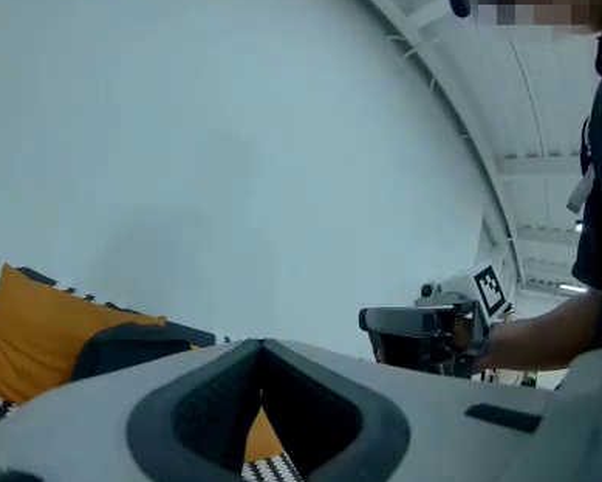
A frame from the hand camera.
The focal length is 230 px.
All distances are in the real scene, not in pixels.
Between the spot at pixel (218, 258) and the spot at pixel (437, 58), the distance is one hundred ninety centimetres.
The camera sees the backpack at (121, 347) at a depth of thirty-four centimetres.
The z-distance from the camera to the spot at pixel (412, 171) is one hundred fifty-two centimetres.
Relative to the camera, the spot at pixel (352, 103) is deeper than the spot at pixel (218, 258) by thirty-two centimetres.
From the backpack at (121, 347) to the spot at pixel (62, 117) it is seventy-two centimetres.
Relative to the camera, the spot at pixel (398, 205) sits at a depth of one hundred forty-five centimetres.
